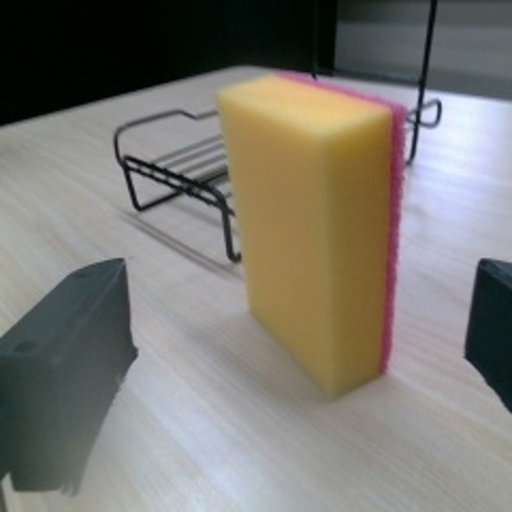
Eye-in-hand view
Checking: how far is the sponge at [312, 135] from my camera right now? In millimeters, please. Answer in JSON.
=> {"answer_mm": 128}
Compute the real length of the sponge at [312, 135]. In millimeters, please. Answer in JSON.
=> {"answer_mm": 117}
